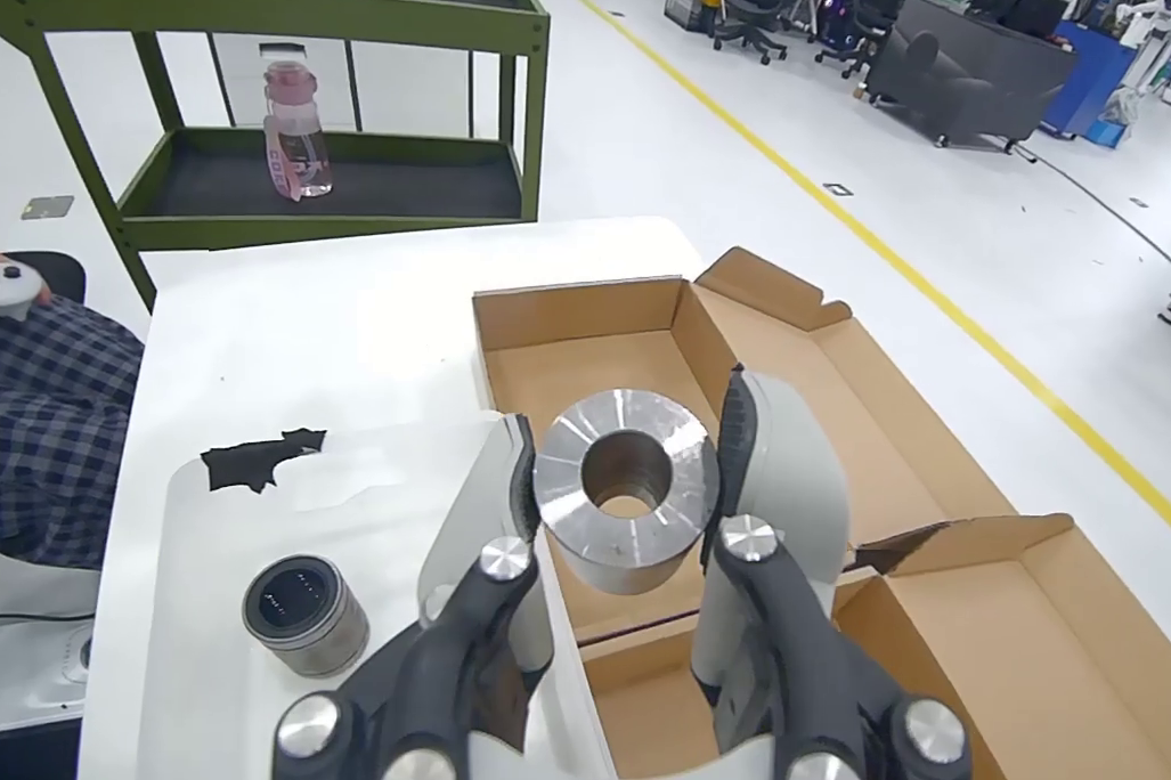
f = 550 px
Width across the grey metal cylinder @ [621, 441], please. (in millimeters)

39 mm

